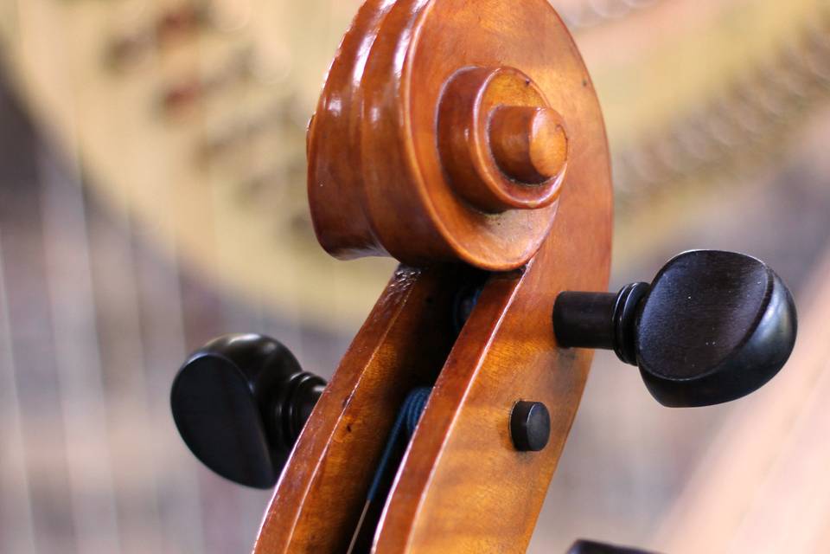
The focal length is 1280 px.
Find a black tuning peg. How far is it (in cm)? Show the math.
Location: (690, 326)
Opposite edges: (553, 326), (795, 326)
Size in the image = 795 − 553 = 242 px
Physical size ≈ 3.6 cm
Distance = focal length × physical size / size in the image = 1280 × 3.6 / 242 = 19.0 cm
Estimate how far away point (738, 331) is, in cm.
18.5
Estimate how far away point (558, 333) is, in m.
0.213
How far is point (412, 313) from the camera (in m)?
0.210
